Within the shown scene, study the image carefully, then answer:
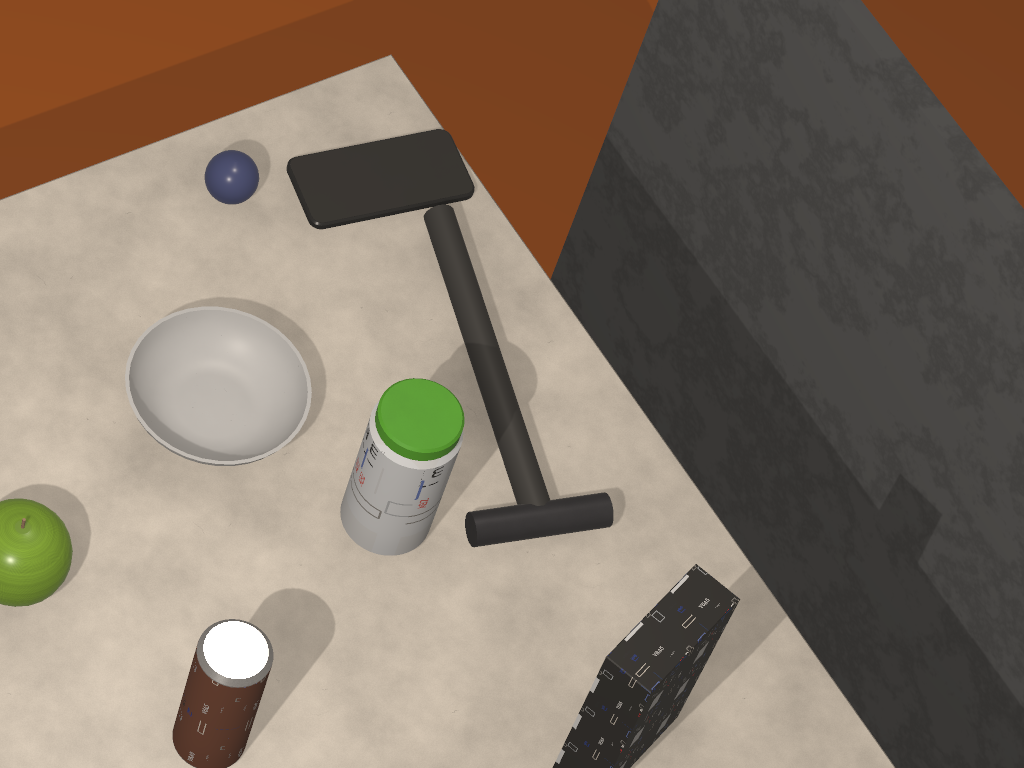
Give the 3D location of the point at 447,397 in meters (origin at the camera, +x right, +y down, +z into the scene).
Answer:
(-0.046, 0.010, 2.578)

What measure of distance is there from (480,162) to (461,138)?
1.35 inches

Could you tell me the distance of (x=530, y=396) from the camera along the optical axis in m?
2.777

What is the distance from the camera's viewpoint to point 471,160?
3668mm

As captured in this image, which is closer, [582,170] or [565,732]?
[565,732]

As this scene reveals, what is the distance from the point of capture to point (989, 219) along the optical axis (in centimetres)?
284.9

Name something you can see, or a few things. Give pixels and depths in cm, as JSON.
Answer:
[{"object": "bowl", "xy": [218, 386], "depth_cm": 271.6}, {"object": "phone", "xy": [380, 178], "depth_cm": 285.2}]

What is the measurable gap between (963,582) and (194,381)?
744 mm

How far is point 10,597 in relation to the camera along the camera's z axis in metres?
2.541

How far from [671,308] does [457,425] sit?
0.787m

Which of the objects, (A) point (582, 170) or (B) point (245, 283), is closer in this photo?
(B) point (245, 283)

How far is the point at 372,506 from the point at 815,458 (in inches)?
27.44

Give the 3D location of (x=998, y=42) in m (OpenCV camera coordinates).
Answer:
(0.532, -0.373, 3.912)

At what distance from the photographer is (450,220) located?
2.822 metres

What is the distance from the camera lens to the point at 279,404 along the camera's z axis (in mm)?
2711

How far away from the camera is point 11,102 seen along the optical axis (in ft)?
11.762

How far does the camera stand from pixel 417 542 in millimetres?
2665

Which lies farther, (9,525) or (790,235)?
(790,235)
